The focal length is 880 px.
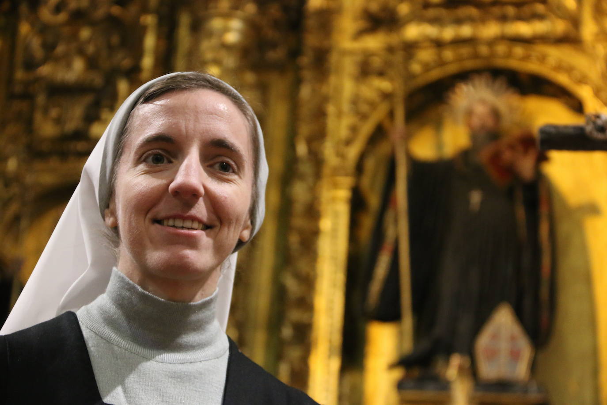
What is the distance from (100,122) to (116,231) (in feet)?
13.7

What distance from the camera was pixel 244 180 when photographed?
1419mm

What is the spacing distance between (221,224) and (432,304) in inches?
137

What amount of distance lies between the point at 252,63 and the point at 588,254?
2228 millimetres

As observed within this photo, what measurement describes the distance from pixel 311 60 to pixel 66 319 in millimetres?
4074

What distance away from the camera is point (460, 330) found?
14.5 feet

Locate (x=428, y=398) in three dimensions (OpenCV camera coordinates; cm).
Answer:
(62, 96, 432)

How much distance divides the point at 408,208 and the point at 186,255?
3.66 m

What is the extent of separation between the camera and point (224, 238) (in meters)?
1.35

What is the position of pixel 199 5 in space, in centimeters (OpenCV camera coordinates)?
(-65, -122, 543)

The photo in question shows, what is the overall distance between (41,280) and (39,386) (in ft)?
1.05

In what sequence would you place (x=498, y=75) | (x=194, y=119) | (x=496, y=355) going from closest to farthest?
(x=194, y=119) → (x=496, y=355) → (x=498, y=75)

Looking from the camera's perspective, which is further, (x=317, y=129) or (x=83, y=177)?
(x=317, y=129)

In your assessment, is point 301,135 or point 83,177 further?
point 301,135

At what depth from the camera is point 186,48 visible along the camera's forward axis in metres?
5.41

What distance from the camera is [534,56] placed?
5.02 m

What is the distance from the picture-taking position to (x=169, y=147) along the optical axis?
136 centimetres

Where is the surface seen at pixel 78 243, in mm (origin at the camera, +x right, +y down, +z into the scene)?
(-395, 73, 1542)

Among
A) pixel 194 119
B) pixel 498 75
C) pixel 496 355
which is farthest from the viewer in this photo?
pixel 498 75

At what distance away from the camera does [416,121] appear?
5336mm

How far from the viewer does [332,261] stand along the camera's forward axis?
15.9ft

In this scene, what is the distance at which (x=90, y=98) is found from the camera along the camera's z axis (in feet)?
18.1

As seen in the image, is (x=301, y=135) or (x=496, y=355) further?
(x=301, y=135)
